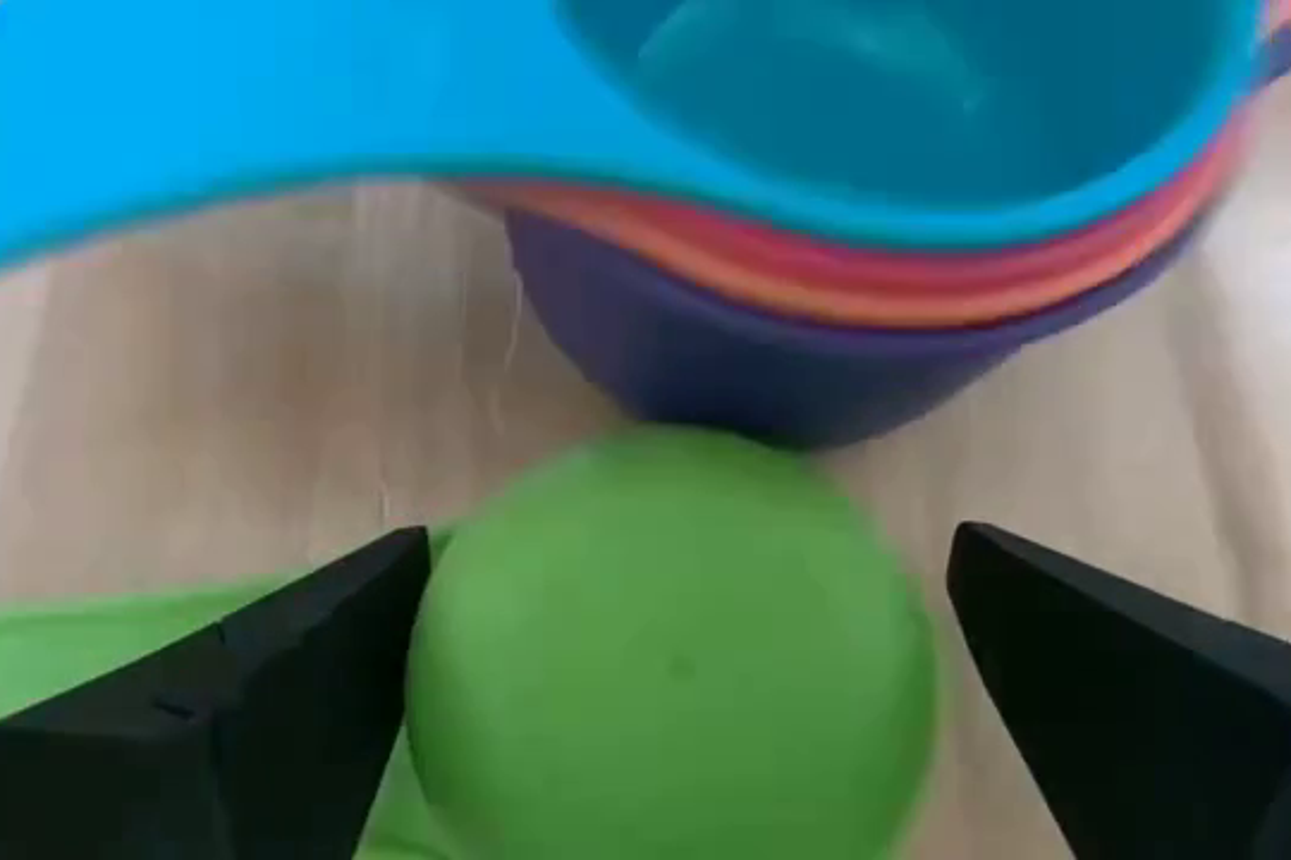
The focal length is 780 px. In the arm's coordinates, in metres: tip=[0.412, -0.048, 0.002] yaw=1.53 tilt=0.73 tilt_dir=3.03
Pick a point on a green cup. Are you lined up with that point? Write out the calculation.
Green cup: at (668, 646)
Going straight down, the gripper lands at: (697, 572)
Offset right in the picture: about -0.007 m
Offset up in the picture: about -0.013 m
Picture right, in the arm's axes = (cos(yaw), sin(yaw)) = (cos(1.53), sin(1.53)) = (0.041, 0.999)
Picture up, in the arm's axes = (-sin(yaw), cos(yaw)) = (-0.999, 0.041)
Move = offset right * picture right + offset up * picture up = -0.007 * (0.041, 0.999) + (-0.013) * (-0.999, 0.041) = (0.013, -0.008) m
Target = tip + move = (0.412, -0.048) + (0.013, -0.008) = (0.425, -0.056) m
Length of the move = sqrt(0.013^2 + (-0.008)^2) = 0.015 m
Lined up (within 0.02 m)? 0.015 < 0.02, so yes
